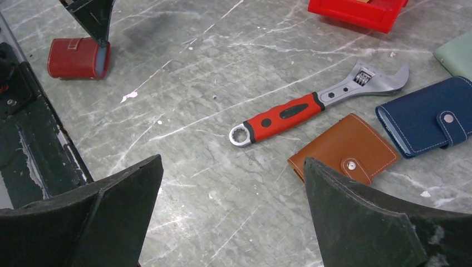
Turning the picture 90 degrees anticlockwise into portrait, which half would hold the tan-brown leather wallet, the top or bottom? Format: JSON

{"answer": "top"}

Sweeping right in the camera image, does the gripper travel away from or toward the tan-brown leather wallet? Format: JSON

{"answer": "toward"}

